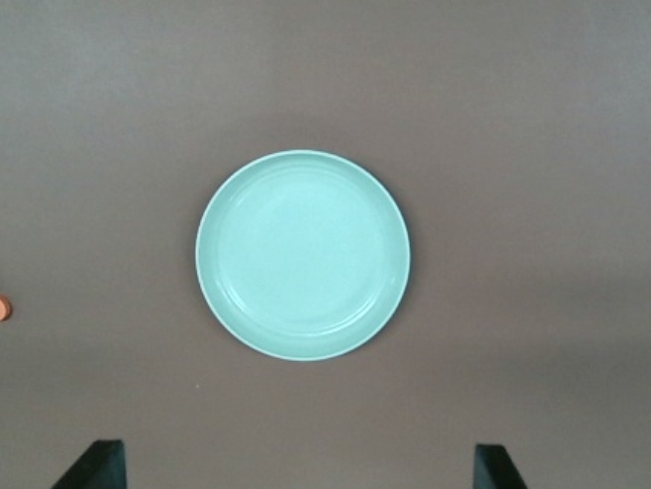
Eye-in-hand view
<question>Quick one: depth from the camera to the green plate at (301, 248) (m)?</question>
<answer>0.568 metres</answer>
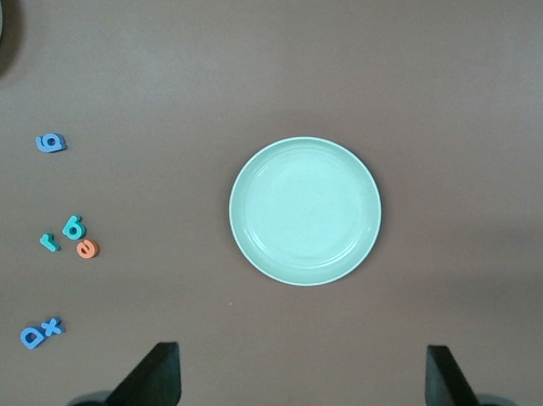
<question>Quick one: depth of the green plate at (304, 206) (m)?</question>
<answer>0.568 metres</answer>
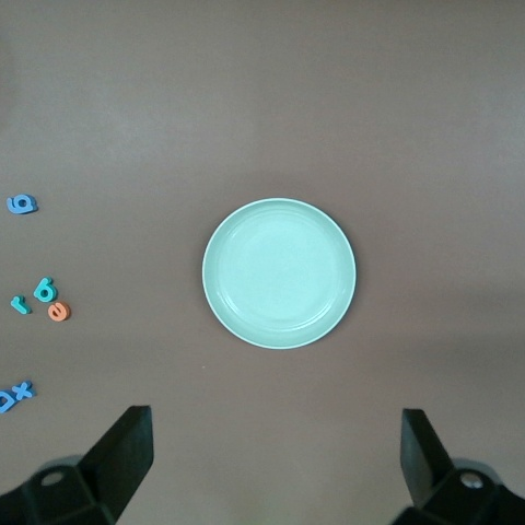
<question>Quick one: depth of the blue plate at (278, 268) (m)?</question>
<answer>0.568 metres</answer>
